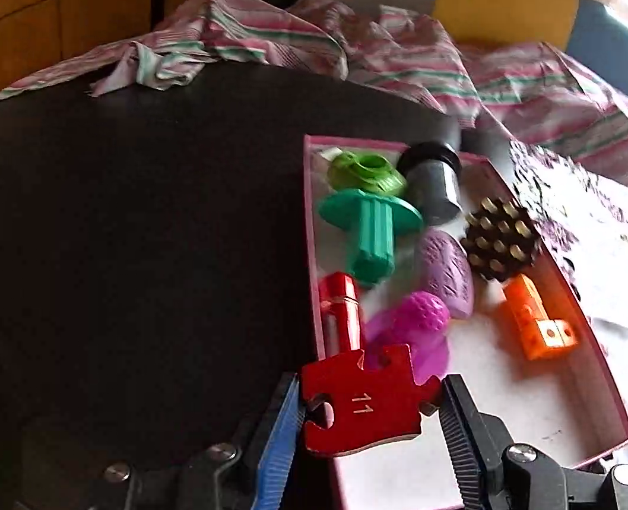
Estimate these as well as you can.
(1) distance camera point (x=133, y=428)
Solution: 169 millimeters
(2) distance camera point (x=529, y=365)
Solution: 209 millimeters
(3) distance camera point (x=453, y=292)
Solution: 214 millimeters
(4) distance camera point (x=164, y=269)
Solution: 247 millimeters
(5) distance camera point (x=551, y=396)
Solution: 192 millimeters
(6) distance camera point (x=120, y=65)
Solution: 443 millimeters
